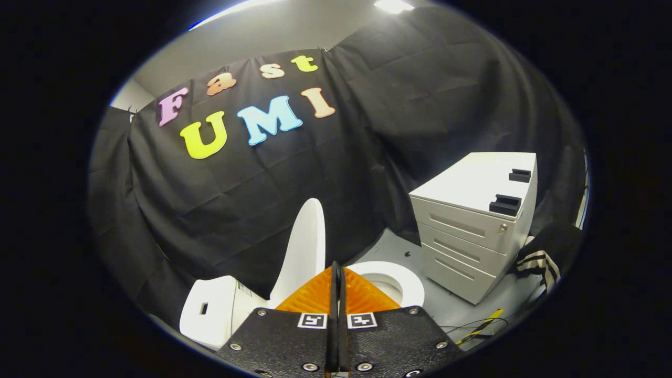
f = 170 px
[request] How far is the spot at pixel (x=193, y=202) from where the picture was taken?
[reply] The spot at pixel (x=193, y=202) sits about 0.736 metres away.
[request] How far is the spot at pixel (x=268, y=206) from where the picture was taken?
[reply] The spot at pixel (x=268, y=206) sits about 0.946 metres away.
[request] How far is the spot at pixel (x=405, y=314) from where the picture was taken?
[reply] The spot at pixel (x=405, y=314) sits about 0.061 metres away.
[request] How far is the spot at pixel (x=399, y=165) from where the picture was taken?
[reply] The spot at pixel (x=399, y=165) sits about 1.186 metres away.
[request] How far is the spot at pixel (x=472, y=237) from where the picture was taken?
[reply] The spot at pixel (x=472, y=237) sits about 0.352 metres away.
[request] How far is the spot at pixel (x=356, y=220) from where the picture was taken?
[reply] The spot at pixel (x=356, y=220) sits about 1.237 metres away.
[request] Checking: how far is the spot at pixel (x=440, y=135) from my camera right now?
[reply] Somewhere near 0.833 metres.
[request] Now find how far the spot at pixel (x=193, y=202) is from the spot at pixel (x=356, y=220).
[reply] Estimated: 1.112 metres.
